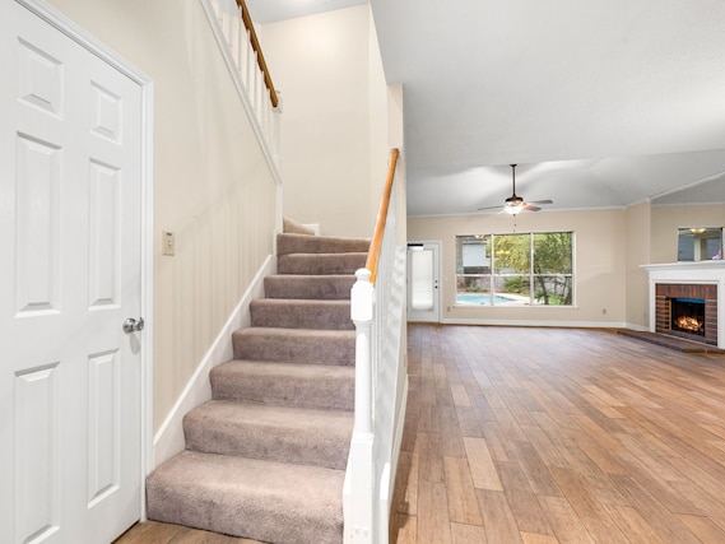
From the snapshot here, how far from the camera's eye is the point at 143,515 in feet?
5.11

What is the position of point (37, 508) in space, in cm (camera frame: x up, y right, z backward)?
(-81, -111, -114)

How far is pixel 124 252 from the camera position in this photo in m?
1.48

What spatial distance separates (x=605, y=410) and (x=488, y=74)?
9.95 ft

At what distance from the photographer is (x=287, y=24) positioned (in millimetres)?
4551

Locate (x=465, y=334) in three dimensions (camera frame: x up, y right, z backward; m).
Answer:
(-1.23, 2.02, -7.04)

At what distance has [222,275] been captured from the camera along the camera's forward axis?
87.4 inches

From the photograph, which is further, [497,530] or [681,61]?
[681,61]

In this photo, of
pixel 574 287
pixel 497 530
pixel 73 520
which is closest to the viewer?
pixel 73 520

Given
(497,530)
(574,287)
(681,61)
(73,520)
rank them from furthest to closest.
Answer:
(574,287), (681,61), (497,530), (73,520)

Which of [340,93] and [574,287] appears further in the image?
[574,287]

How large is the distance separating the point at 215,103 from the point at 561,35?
95.0 inches

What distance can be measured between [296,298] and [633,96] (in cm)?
353

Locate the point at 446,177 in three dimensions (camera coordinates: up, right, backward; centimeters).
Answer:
(181, 159, -679)

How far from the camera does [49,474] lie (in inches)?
46.3

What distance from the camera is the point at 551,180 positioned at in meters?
7.13

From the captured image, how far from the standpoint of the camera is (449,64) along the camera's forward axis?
283 centimetres

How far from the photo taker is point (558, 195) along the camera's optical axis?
761 cm

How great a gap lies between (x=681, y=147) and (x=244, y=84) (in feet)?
17.0

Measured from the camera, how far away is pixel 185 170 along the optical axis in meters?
1.87

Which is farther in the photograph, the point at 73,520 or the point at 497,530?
the point at 497,530

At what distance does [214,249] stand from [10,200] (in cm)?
109

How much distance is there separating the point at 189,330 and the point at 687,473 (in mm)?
3015
